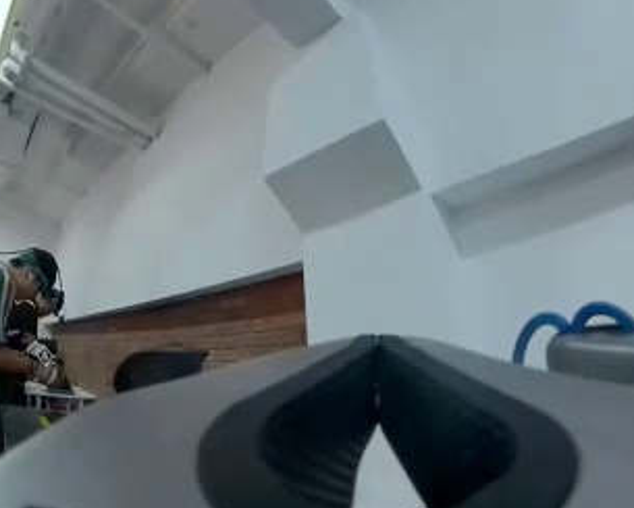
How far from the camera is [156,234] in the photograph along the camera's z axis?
1.86 metres

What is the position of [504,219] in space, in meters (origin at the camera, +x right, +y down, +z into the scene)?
(0.493, -0.075, 0.735)

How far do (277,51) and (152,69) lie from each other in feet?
4.29

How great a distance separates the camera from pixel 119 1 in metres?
1.61

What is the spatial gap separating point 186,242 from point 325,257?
38.20 inches

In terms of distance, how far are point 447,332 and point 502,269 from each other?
254 mm

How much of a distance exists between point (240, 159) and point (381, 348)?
147.2 centimetres

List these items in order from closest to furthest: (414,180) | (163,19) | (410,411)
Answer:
(410,411)
(414,180)
(163,19)

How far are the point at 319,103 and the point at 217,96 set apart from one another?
1.37 metres

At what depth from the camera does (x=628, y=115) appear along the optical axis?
0.42 meters

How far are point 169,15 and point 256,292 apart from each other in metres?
1.95

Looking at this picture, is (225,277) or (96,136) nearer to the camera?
(225,277)

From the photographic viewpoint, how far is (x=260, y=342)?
1275 millimetres

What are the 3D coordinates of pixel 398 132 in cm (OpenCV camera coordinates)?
(19.1, -29.0, 69.3)

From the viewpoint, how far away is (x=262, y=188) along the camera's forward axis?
125.9cm

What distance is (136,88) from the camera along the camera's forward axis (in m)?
2.35

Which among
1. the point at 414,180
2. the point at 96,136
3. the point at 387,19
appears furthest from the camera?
the point at 96,136

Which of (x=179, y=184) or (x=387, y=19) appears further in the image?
(x=179, y=184)

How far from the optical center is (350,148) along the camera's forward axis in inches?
28.79

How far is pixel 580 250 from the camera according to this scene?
1.950 ft

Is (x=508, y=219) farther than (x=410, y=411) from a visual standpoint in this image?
Yes

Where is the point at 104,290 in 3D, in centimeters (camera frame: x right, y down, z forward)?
(-162.7, 33.2, 231.6)

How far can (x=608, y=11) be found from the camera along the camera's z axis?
0.44m
